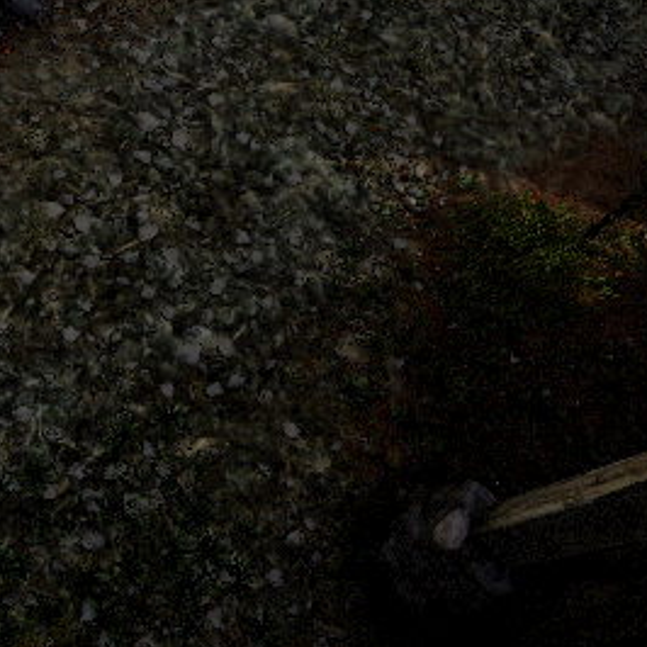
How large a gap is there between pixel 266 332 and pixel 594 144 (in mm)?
4670

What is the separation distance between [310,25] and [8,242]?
4322 mm

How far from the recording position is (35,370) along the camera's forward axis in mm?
6450

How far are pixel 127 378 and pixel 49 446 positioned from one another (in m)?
0.85

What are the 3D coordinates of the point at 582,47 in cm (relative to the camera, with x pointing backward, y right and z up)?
(-990, 315, 347)

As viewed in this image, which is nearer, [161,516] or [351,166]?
[161,516]

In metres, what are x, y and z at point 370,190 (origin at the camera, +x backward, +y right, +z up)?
(-8.17, 0.46, 1.41)

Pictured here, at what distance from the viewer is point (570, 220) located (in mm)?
8825

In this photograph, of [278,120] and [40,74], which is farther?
[278,120]

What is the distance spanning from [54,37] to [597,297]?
244 inches

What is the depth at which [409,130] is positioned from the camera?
8.59 metres

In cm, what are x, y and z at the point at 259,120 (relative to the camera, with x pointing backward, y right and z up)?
(-800, -68, 216)

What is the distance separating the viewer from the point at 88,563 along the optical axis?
617 cm

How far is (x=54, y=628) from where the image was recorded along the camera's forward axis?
586 centimetres

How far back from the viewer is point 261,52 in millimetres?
8311

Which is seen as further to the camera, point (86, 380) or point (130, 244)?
point (130, 244)

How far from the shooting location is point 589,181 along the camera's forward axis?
915 centimetres

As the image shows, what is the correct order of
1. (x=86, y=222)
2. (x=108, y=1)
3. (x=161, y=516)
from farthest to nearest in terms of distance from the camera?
(x=108, y=1) > (x=86, y=222) > (x=161, y=516)

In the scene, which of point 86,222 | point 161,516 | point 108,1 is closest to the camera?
point 161,516

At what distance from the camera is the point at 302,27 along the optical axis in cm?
861

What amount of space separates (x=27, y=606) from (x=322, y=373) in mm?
3046

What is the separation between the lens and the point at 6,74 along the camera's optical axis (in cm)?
725

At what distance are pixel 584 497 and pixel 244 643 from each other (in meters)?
2.91
